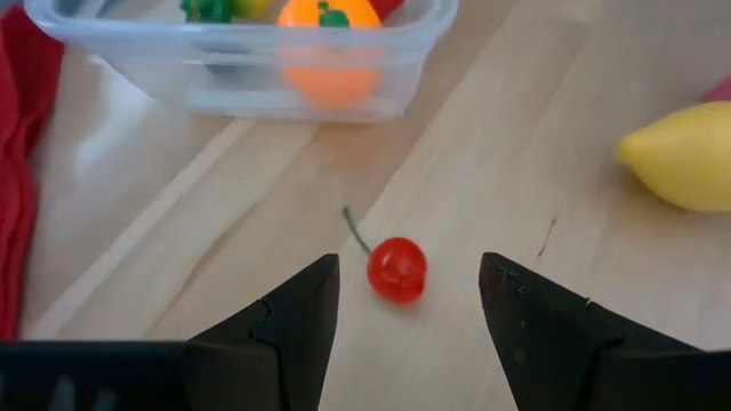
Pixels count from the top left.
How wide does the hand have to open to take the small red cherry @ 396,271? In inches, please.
0.9 in
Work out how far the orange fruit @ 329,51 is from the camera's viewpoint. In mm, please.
126 mm
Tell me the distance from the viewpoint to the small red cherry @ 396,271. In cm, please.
13.7 cm
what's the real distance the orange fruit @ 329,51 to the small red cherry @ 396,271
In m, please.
0.081 m
